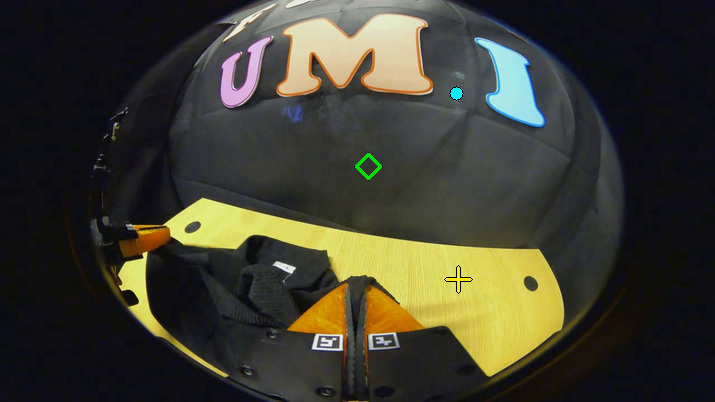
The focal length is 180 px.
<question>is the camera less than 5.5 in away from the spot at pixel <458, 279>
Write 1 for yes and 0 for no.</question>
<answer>0</answer>
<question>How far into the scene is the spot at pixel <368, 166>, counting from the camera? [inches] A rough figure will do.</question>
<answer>15</answer>
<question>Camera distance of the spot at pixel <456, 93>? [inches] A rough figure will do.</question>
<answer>10</answer>
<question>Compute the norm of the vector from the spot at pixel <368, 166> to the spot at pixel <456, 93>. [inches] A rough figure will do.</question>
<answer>11</answer>
